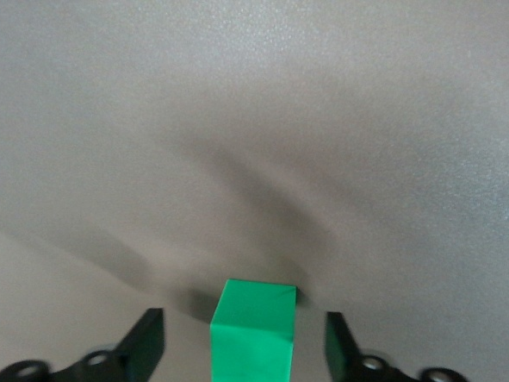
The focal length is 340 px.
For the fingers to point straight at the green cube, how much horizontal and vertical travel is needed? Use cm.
right 1 centimetre / up 2 centimetres
